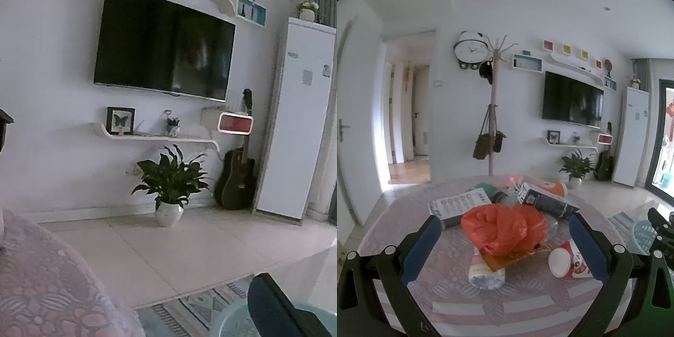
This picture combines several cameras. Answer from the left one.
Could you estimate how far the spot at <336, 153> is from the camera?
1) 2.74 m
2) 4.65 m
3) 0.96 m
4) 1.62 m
1)
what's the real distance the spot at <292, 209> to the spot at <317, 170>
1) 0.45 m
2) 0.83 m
1)
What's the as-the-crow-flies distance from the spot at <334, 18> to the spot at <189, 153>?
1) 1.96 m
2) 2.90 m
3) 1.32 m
1)
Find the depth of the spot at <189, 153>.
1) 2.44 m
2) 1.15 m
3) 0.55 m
1)
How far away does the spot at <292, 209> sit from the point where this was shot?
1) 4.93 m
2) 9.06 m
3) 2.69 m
3)
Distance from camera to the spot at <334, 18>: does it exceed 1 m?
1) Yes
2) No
1)
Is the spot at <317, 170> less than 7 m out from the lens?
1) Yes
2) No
1)
